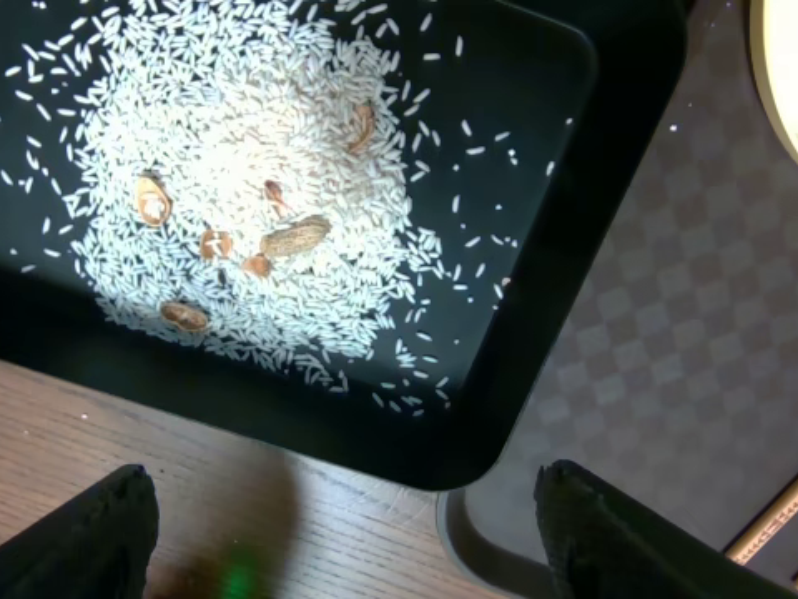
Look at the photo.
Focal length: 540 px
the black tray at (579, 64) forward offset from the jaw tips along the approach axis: 144 mm
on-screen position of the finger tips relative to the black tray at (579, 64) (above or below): below
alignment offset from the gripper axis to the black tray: 88 mm to the right, 63 mm up
